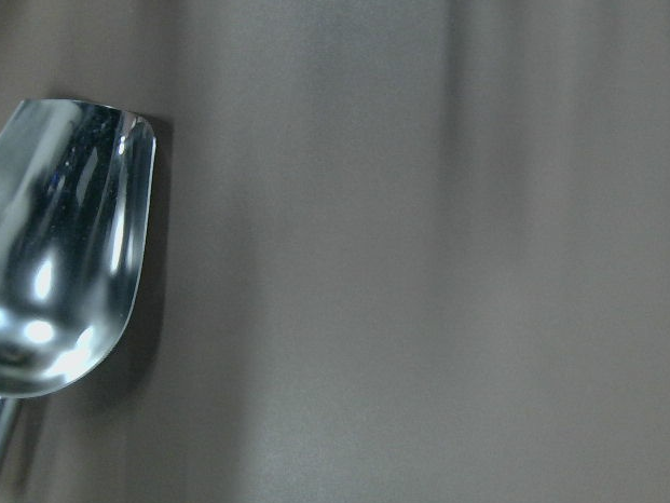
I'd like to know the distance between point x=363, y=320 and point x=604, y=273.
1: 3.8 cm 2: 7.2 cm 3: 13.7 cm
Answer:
3
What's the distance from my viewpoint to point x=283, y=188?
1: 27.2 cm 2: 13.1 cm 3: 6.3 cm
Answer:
1
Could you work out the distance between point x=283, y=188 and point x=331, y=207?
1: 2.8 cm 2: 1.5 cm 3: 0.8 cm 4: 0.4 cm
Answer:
1
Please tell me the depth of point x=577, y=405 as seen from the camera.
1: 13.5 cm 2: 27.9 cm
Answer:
2
